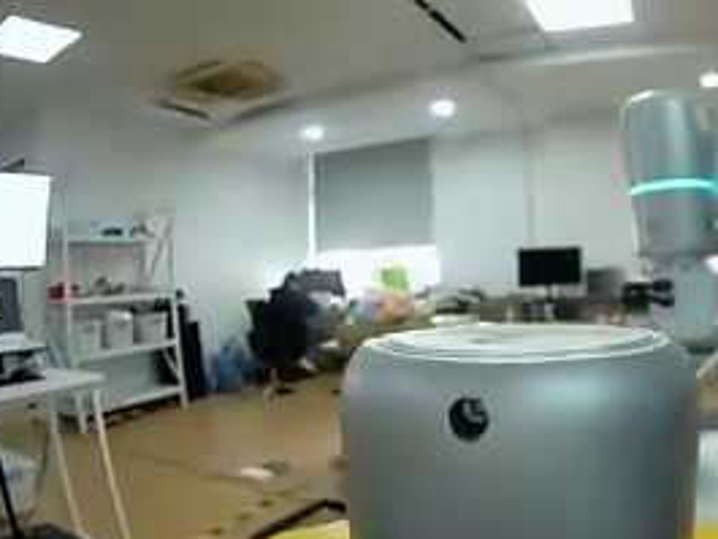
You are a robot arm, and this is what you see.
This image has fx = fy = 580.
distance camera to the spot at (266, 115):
16.7 feet.
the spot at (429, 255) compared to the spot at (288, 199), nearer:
The spot at (429, 255).
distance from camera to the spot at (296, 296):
18.5 feet.
